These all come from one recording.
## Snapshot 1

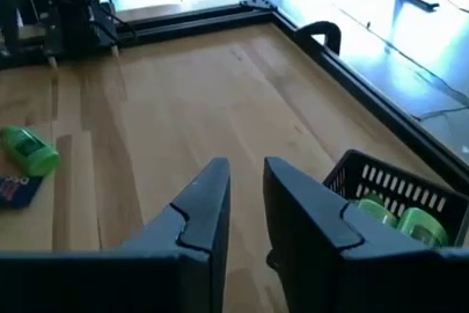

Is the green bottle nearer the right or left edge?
left
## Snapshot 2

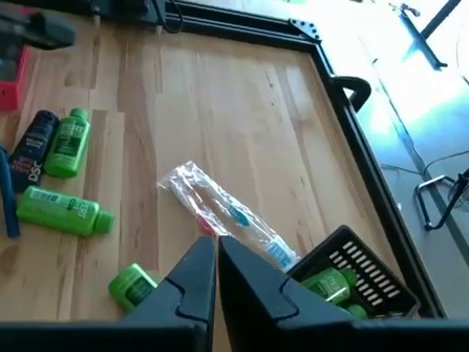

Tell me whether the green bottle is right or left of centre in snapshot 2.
left
